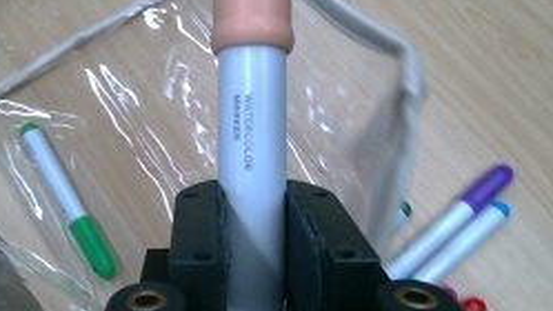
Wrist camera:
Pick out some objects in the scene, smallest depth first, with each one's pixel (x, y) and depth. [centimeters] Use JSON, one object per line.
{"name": "blue marker", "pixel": [496, 214], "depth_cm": 33.5}
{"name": "green marker", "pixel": [83, 227], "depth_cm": 33.5}
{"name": "purple marker", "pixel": [498, 178], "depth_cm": 34.2}

